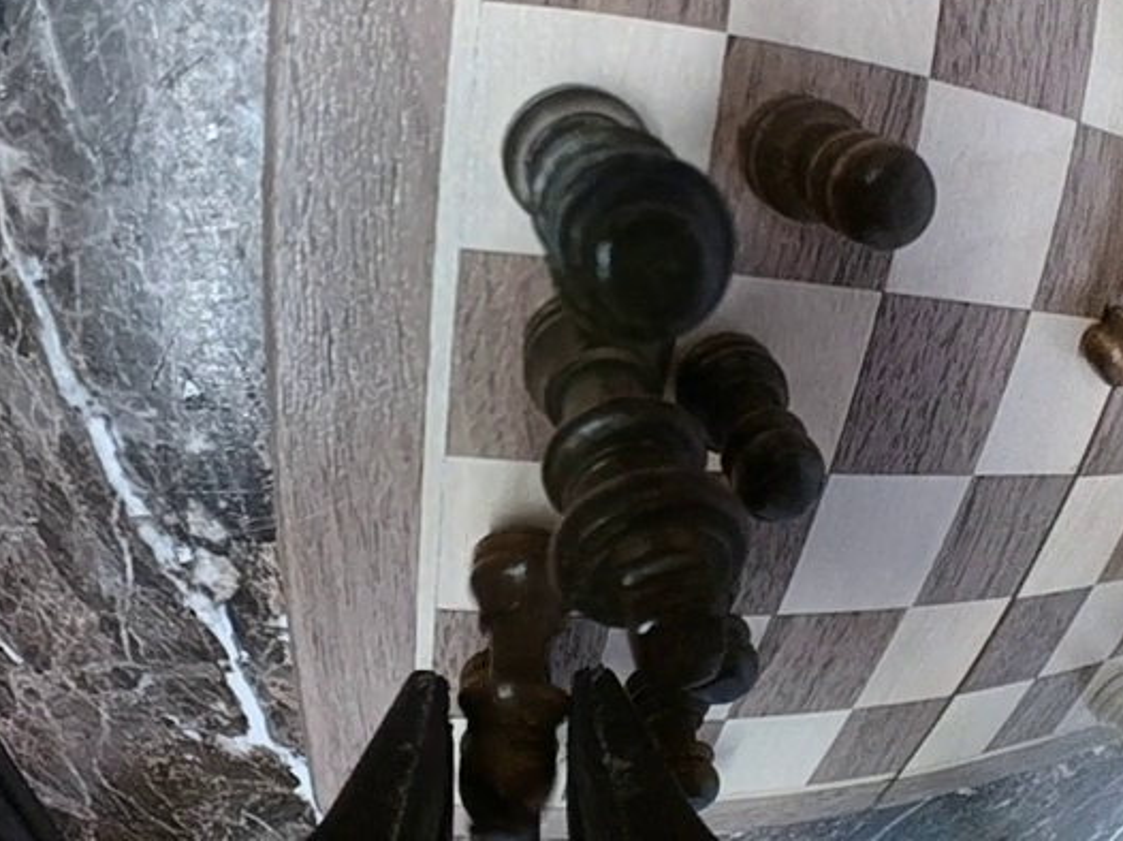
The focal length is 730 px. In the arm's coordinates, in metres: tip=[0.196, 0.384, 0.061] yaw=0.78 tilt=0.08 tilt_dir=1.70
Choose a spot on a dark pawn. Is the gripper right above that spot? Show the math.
Dark pawn: pixel (814, 163)
Where the gripper would land: (504, 597)
Offset right in the picture ≈ 0.033 m
Offset up in the picture ≈ 0.073 m
Picture right, in the arm's axes = (cos(yaw), sin(yaw)) = (cos(0.78), sin(0.78)) = (0.711, 0.703)
Picture up, in the arm's axes = (-sin(yaw), cos(yaw)) = (-0.703, 0.711)
Move = offset right × picture right + offset up × picture up = 0.033 × (0.711, 0.703) + 0.073 × (-0.703, 0.711) = (-0.028, 0.075) m
Target = tip + move = (0.196, 0.384) + (-0.028, 0.075) = (0.168, 0.459) m
Distance to move = √((-0.028)² + 0.075²) = 0.080 m
Lined up (within 0.02 m)? 0.080 ≥ 0.02, so no
